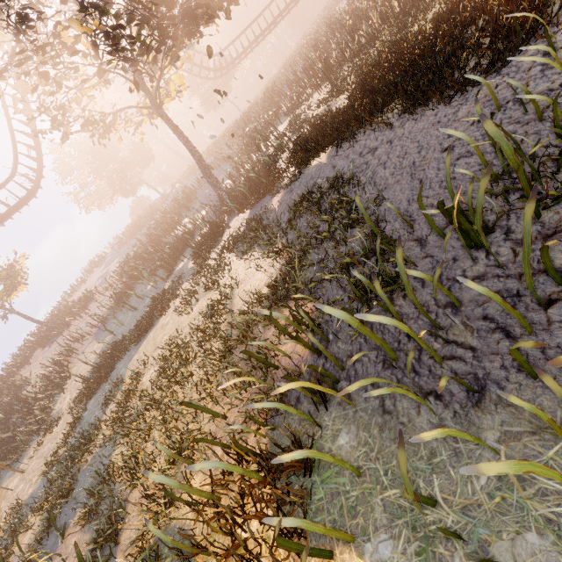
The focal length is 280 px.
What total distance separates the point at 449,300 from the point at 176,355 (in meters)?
7.20

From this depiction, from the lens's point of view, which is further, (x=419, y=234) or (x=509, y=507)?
(x=419, y=234)

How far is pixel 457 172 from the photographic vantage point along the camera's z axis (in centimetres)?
411

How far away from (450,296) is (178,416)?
221 inches

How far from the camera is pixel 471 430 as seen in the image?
2.23 m

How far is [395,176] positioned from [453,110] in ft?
5.15

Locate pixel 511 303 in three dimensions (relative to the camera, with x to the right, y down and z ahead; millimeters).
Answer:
(2094, 203, 2553)

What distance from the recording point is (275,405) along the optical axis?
310 centimetres

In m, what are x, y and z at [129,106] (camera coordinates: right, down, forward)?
(-7.47, -8.59, 13.85)

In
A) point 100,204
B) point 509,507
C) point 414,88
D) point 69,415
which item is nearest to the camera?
point 509,507

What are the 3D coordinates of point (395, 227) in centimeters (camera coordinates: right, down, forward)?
(180, -84, 443)

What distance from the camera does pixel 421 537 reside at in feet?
6.82

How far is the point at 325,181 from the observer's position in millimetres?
7875

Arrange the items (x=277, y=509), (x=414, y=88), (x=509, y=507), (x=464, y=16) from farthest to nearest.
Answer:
(x=464, y=16), (x=414, y=88), (x=277, y=509), (x=509, y=507)

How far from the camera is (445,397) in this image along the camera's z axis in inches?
98.6

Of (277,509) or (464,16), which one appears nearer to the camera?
(277,509)

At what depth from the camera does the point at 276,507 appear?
2916 millimetres

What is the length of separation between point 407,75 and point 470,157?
15.5 feet

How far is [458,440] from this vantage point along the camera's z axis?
2.25m

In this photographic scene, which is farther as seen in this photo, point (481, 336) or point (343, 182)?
point (343, 182)

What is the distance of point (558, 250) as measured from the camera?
2.52 meters

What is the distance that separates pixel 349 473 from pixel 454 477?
3.16ft

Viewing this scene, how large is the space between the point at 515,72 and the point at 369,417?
573cm
